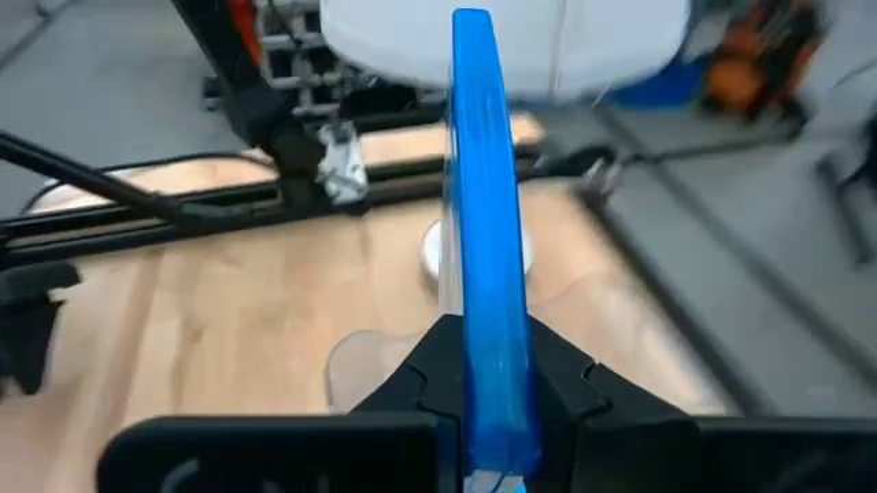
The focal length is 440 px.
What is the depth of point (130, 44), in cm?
290.2
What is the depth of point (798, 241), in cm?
188.8
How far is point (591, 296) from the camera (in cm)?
50.3
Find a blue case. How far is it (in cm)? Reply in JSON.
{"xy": [503, 451], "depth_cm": 7.0}
